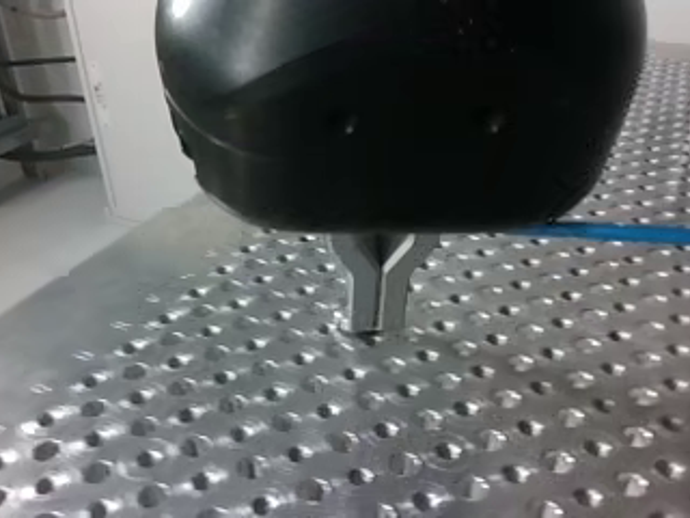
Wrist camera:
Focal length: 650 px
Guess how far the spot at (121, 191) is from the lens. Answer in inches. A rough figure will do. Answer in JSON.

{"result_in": 67}

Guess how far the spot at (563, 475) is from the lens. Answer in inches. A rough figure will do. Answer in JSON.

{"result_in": 7}

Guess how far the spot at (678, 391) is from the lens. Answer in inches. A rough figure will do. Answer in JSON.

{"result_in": 9}

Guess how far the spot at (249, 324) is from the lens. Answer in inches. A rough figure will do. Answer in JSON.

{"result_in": 10}

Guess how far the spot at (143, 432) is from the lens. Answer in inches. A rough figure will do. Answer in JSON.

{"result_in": 8}

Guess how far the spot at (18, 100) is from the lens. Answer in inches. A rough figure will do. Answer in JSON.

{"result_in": 75}

